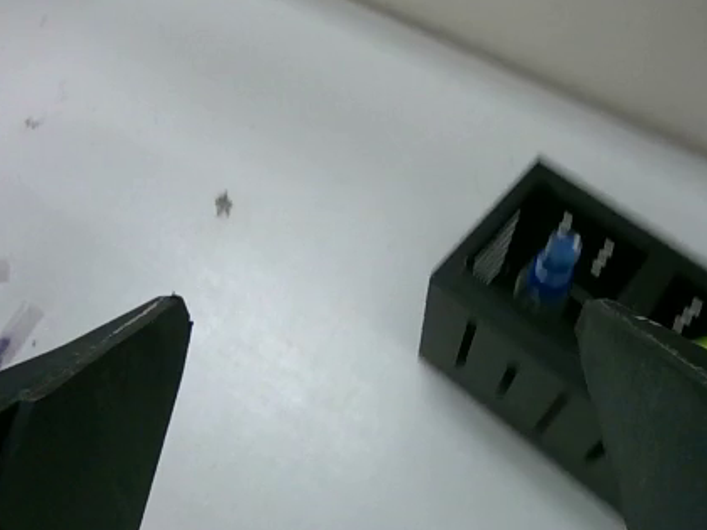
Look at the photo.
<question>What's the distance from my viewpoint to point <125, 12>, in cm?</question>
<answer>approx. 65 centimetres</answer>
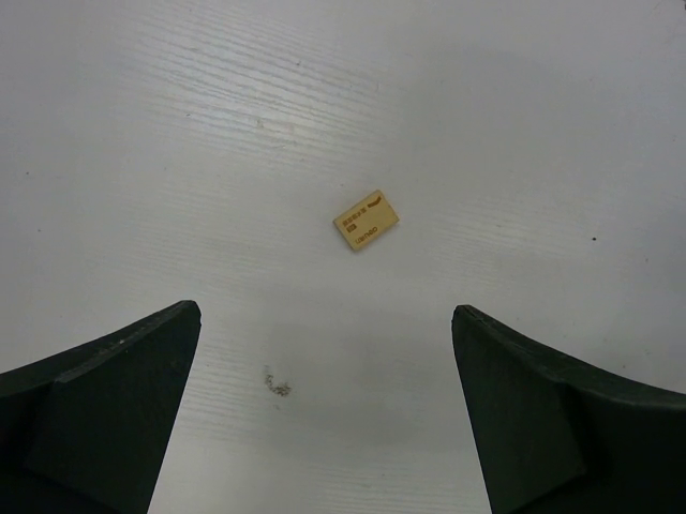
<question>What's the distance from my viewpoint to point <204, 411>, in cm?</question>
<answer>approx. 25 centimetres</answer>
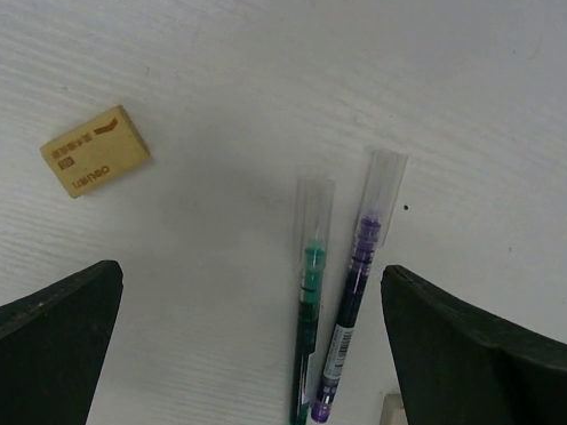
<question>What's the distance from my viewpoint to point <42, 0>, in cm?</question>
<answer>approx. 15 centimetres</answer>
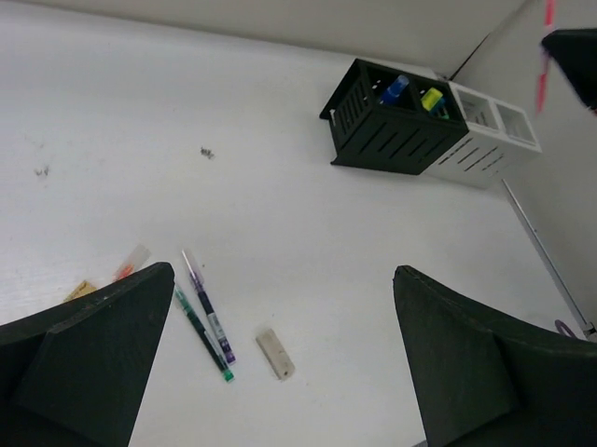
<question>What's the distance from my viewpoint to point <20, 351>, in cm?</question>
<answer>approx. 7 centimetres</answer>
